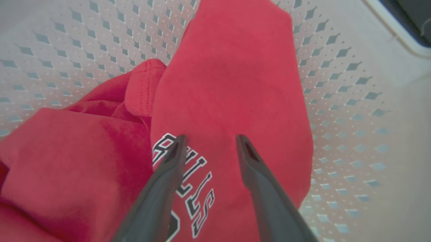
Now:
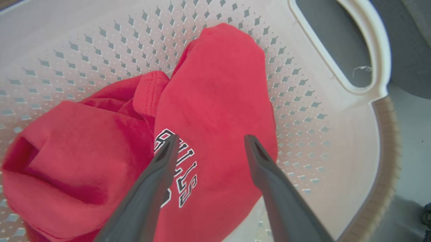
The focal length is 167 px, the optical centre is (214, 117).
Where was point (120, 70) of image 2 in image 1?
[110, 65]
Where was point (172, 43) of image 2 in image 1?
[168, 25]
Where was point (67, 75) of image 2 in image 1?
[44, 76]
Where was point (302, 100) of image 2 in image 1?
[342, 77]
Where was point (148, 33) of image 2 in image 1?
[136, 13]
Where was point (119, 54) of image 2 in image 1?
[105, 45]
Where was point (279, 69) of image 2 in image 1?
[308, 40]
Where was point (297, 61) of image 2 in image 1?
[333, 24]
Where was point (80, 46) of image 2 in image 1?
[51, 37]
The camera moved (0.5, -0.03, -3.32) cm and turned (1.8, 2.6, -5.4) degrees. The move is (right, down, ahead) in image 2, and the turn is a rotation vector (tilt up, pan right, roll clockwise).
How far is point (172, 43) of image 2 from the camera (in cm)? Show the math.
Match in image 1: (168, 25)
Lens distortion: small
With the camera's turn undone = (168, 25) rotated by (-1.8, -2.6, 5.4) degrees = (169, 26)
Shift in y = 26 - 43 = -17 px
Pixels from centre = 26 - 117 = -91 px
Depth = (focal length * move down - pixels from centre * move ahead) / shift = (167 * (-0.03) - (-91) * (-3.32)) / (-17) = (-5.01 - 302.12) / (-17) = -307.13 / (-17) = 18.1 cm
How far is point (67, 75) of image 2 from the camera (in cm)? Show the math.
Match in image 1: (44, 76)
Lens distortion: too large to triangulate
Depth by eye ~ 14.6 cm
